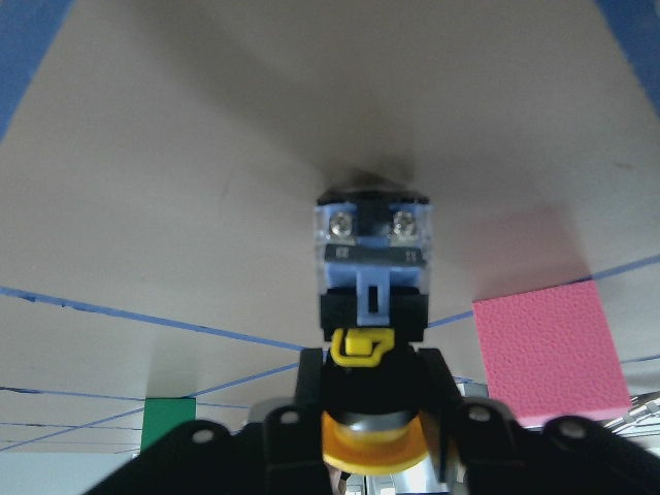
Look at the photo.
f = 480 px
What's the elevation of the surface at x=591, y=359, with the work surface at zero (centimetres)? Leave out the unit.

3.8

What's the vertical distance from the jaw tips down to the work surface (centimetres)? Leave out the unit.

4.7

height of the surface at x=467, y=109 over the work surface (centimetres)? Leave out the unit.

0.0

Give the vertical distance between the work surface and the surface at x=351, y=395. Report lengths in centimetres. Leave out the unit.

6.1

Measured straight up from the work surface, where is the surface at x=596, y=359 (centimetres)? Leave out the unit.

3.9

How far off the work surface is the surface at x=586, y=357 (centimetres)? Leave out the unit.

3.7

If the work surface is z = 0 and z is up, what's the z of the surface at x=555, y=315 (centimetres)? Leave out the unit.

1.5

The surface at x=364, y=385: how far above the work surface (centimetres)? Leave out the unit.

5.9

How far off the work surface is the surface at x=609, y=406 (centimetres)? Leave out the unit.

5.9

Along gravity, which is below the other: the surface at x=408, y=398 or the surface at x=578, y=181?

surface at x=578, y=181

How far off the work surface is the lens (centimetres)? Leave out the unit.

8.2

